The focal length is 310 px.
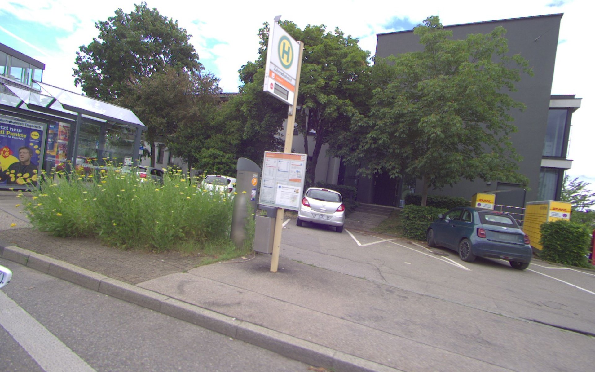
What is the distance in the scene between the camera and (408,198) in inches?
666

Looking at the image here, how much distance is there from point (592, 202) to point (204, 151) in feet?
117

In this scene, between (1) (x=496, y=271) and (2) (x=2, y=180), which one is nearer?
(1) (x=496, y=271)

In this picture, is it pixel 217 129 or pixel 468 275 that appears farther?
pixel 217 129

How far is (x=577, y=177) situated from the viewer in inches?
1269

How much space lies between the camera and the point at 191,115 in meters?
19.0

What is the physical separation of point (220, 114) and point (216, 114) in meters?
0.49

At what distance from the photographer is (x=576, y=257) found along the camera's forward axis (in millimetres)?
10432

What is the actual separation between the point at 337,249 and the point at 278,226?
3.34 metres

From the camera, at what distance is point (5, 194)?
9.17 metres

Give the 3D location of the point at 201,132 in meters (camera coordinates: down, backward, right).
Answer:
(-3.70, -19.02, -6.03)

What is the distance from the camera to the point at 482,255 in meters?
8.13

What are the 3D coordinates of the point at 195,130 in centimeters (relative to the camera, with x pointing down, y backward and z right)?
(-381, -1887, -636)

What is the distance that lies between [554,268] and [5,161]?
16.7 metres

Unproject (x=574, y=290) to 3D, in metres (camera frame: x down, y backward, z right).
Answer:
(2.07, -6.81, 6.14)

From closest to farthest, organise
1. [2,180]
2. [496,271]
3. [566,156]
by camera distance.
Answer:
[496,271] < [2,180] < [566,156]

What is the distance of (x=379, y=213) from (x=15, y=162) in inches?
612

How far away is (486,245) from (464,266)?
0.89m

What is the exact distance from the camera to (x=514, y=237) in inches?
325

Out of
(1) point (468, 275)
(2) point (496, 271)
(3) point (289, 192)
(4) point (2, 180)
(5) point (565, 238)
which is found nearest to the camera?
(3) point (289, 192)

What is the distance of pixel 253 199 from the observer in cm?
582

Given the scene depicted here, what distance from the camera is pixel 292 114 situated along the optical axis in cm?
475

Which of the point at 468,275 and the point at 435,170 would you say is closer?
the point at 468,275
